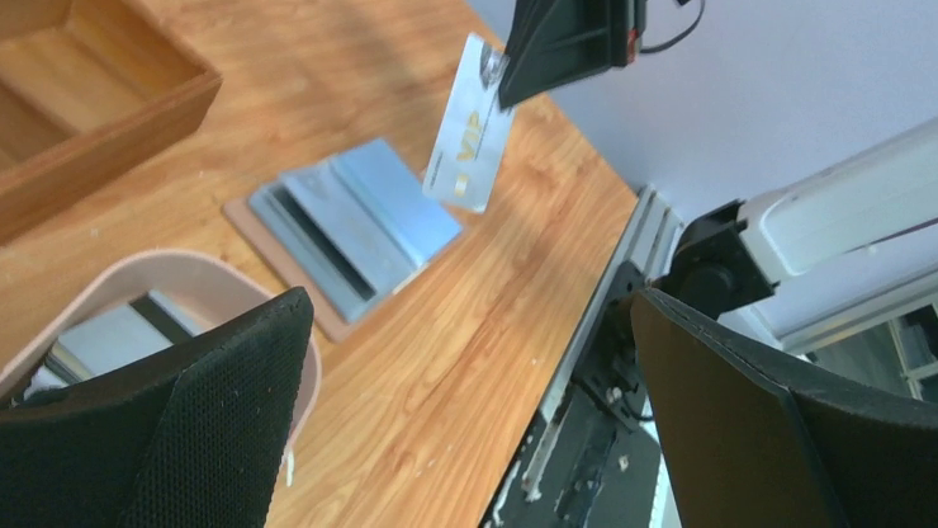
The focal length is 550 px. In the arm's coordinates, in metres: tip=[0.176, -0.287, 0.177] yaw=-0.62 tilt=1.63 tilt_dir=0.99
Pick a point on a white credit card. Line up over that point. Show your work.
White credit card: pixel (475, 125)
Where the gripper would land: (249, 474)
Error right in the image: about 0.030 m
Error up in the image: about 0.151 m
Image right, in the arm's axes = (cos(yaw), sin(yaw)) = (cos(-0.62), sin(-0.62)) = (0.814, -0.581)
Image up, in the arm's axes = (-sin(yaw), cos(yaw)) = (0.581, 0.814)
Move = error right * image right + error up * image up = 0.030 * (0.814, -0.581) + 0.151 * (0.581, 0.814) = (0.112, 0.105) m
Target = tip + move = (0.176, -0.287) + (0.112, 0.105) = (0.288, -0.182) m
Distance to move = sqrt(0.112^2 + 0.105^2) = 0.154 m
Lined up already (within 0.02 m)? 0.154 >= 0.02, so no
